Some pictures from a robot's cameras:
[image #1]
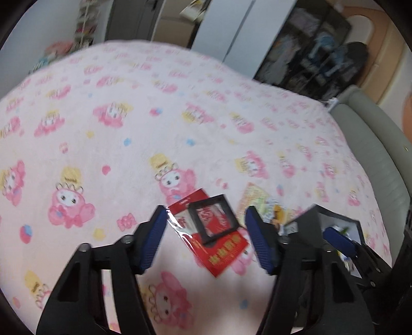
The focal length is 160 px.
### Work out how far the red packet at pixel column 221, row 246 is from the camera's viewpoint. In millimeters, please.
The depth is 233 mm.

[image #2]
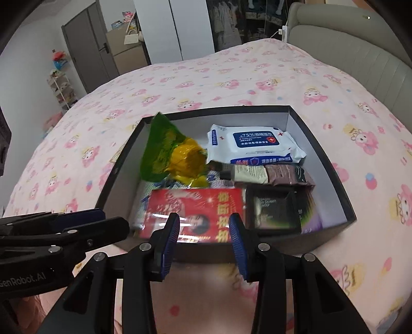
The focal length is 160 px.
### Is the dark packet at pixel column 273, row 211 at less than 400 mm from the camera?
Yes

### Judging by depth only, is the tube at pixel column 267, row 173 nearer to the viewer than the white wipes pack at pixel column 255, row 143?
Yes

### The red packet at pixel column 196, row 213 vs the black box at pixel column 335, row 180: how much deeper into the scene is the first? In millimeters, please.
Roughly 65 mm.

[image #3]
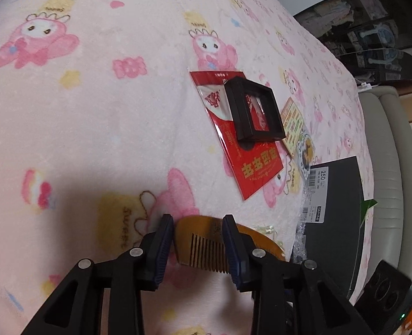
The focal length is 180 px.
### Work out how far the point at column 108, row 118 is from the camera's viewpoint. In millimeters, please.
It's 103 mm away.

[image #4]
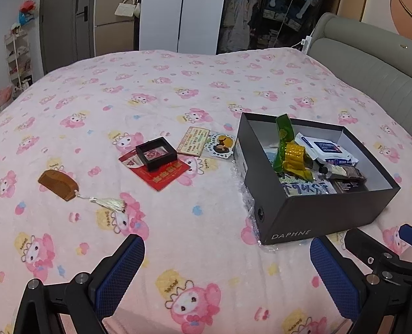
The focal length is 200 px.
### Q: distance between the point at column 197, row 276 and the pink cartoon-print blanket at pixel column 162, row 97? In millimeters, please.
Straight line: 548 mm.

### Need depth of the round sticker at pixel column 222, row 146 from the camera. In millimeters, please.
Maybe 459 mm.

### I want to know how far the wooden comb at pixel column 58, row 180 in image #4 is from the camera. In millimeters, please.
The wooden comb at pixel column 58, row 180 in image #4 sits about 332 mm away.

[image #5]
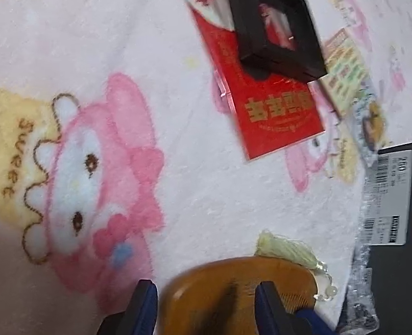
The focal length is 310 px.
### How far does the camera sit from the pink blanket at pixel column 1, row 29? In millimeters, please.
Roughly 95 mm from the viewpoint.

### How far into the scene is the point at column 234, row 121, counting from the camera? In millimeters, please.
I'd say 163 mm.

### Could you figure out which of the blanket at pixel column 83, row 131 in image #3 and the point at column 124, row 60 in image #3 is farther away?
The point at column 124, row 60 in image #3 is more distant.

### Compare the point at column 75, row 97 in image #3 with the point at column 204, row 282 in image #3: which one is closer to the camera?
Should be the point at column 75, row 97 in image #3.

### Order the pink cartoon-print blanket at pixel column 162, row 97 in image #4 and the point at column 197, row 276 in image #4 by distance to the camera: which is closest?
The point at column 197, row 276 in image #4 sits closer.

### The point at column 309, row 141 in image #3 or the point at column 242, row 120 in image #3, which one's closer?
That's the point at column 242, row 120 in image #3.

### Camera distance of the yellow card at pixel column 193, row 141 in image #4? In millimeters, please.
459 mm.

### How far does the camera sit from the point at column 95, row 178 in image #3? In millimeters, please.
The point at column 95, row 178 in image #3 sits about 94 mm away.

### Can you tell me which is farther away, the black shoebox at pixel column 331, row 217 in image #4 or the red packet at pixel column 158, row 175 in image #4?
The red packet is further.

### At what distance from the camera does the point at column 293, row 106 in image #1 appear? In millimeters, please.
It's about 849 mm away.

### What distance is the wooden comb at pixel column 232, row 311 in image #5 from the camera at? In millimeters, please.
About 139 mm from the camera.

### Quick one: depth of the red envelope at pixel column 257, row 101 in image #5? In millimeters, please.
176 mm, roughly.

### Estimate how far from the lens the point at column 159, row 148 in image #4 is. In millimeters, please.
It's roughly 440 mm from the lens.

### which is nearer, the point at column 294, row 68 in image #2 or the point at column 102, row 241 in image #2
The point at column 102, row 241 in image #2 is closer.

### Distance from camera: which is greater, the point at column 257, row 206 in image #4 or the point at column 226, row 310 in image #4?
The point at column 257, row 206 in image #4 is further.

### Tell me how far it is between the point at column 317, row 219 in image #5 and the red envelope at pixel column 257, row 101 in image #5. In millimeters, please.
That's roughly 85 mm.

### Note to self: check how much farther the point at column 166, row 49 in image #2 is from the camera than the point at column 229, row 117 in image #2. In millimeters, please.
The gap is 1096 mm.

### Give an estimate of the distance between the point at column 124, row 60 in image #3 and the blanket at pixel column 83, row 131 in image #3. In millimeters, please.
Approximately 67 mm.

